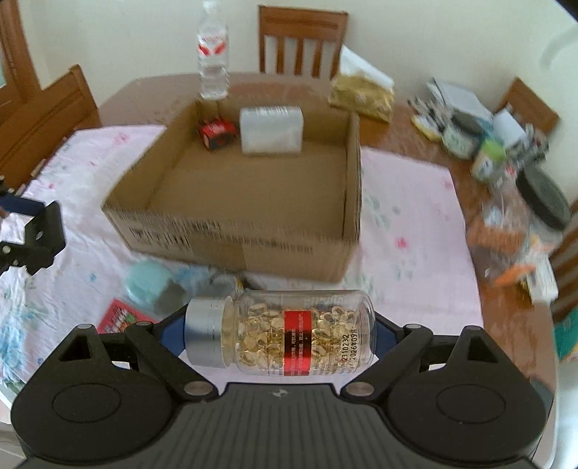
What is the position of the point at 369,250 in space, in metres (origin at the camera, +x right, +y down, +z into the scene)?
(0.094, 0.018, 0.308)

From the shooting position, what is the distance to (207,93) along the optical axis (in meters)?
0.508

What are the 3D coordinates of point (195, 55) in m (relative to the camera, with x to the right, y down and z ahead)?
(-0.462, -0.912, 1.104)

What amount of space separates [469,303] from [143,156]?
43.0cm

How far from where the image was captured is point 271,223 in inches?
12.09

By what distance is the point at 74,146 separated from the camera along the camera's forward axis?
16.24 inches

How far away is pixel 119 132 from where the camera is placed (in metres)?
0.431

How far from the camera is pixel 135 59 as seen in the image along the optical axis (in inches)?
43.25

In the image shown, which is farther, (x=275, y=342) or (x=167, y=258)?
(x=167, y=258)

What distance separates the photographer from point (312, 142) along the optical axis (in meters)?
0.409

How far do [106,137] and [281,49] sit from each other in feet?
3.073

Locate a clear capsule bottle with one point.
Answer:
(280, 329)

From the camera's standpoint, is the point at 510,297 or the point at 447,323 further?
the point at 510,297

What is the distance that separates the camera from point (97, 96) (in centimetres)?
126.9

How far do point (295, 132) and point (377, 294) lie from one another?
231 mm

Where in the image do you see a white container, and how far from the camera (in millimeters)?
(271,131), 347 millimeters

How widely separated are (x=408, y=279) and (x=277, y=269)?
151mm

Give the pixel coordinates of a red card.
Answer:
(122,318)

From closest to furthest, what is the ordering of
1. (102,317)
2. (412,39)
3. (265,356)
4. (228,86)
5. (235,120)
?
(265,356) < (102,317) < (235,120) < (228,86) < (412,39)

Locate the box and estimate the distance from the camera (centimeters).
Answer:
(233,243), 23.6 centimeters

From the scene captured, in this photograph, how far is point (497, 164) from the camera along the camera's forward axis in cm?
37.3
